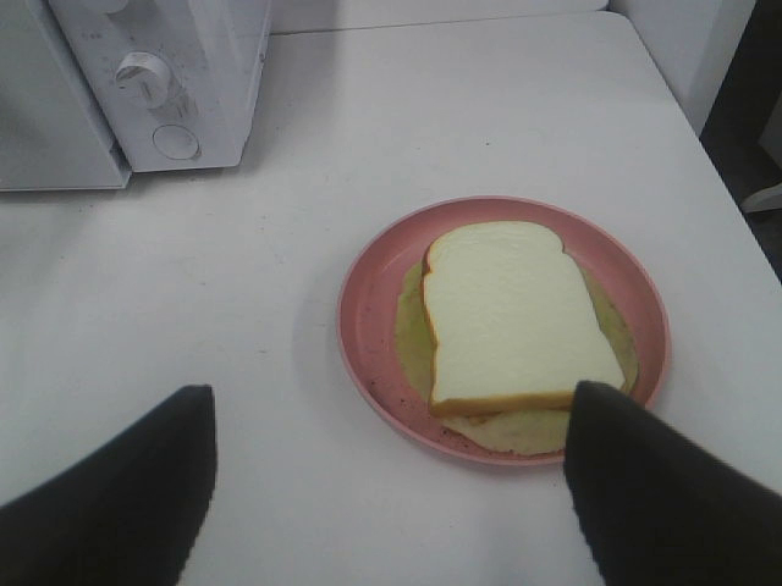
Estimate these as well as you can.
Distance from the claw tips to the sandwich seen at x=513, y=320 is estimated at 10.2 inches.
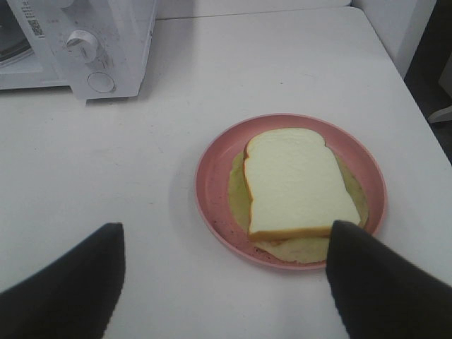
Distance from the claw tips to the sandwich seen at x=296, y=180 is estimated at 10.4 inches.
